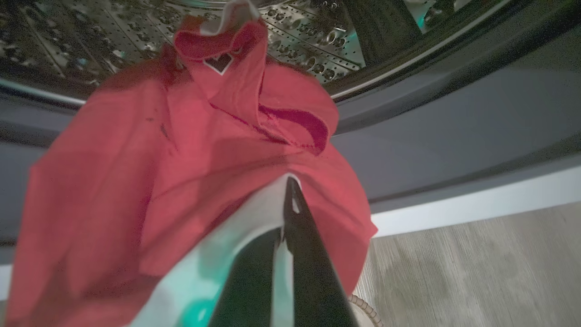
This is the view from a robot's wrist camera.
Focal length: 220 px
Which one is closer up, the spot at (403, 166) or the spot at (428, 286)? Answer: spot at (403, 166)
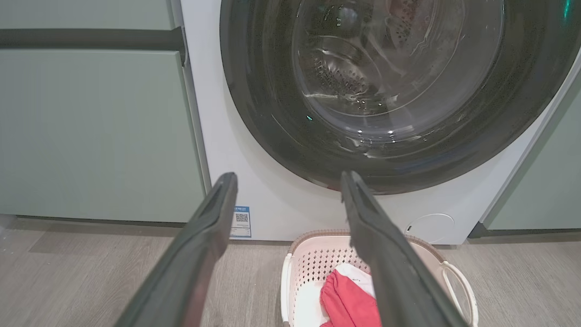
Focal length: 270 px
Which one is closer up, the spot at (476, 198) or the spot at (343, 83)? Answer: spot at (343, 83)
